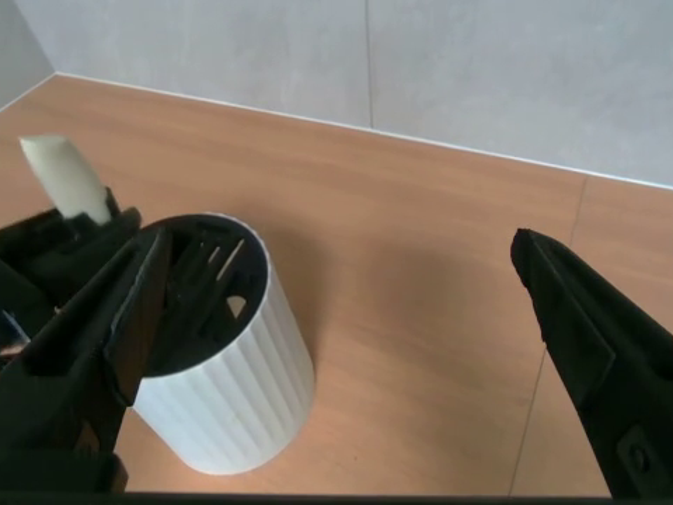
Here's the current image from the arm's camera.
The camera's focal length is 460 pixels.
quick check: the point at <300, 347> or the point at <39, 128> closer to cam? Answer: the point at <300, 347>
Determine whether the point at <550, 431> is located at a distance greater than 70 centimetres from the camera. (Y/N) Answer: N
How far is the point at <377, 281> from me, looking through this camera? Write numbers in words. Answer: fifty-four centimetres
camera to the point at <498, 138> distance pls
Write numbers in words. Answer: sixty-four centimetres
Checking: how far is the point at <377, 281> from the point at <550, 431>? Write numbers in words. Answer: twenty-three centimetres
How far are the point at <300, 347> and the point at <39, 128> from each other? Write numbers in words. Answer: seventy-seven centimetres
